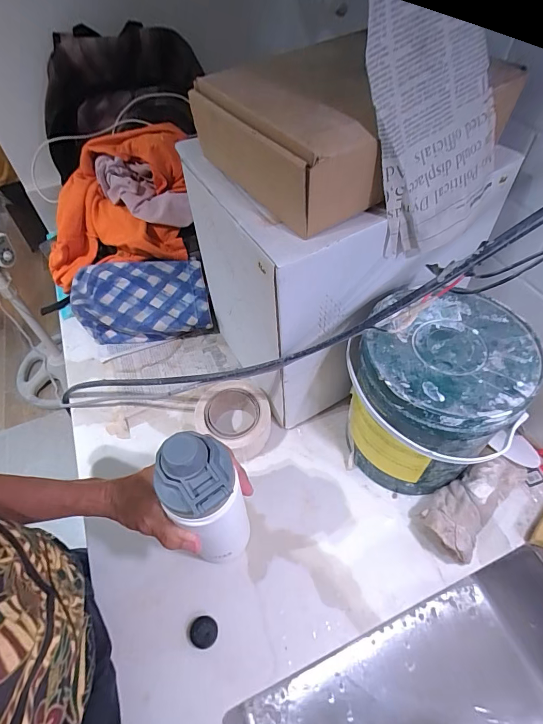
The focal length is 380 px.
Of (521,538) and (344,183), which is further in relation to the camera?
(521,538)

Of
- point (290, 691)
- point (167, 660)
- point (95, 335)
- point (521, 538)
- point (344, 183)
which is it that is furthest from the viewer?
point (95, 335)

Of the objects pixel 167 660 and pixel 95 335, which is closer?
pixel 167 660

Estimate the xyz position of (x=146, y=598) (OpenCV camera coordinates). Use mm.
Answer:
(-146, 275, 450)

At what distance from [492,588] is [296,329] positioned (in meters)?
0.560

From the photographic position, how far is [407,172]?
0.339 meters

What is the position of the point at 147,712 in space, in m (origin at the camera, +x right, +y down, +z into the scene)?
(-0.124, 0.351, 0.387)

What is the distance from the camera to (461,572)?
0.455m

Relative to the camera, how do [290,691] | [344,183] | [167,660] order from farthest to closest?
1. [290,691]
2. [167,660]
3. [344,183]

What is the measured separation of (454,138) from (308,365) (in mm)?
268

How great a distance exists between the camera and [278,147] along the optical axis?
315mm

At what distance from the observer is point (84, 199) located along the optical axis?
2.378 feet

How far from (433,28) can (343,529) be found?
518 millimetres

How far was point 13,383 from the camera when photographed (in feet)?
5.538

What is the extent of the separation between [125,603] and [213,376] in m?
0.281

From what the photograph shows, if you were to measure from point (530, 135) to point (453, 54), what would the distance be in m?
0.175

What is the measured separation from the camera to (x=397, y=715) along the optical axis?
1.777 ft

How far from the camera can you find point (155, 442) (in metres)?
0.565

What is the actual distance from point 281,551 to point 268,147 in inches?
17.40

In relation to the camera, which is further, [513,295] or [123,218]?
[123,218]

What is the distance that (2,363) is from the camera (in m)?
1.770

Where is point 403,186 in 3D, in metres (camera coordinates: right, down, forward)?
(0.119, -0.159, 0.346)

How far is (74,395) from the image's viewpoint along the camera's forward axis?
614 mm
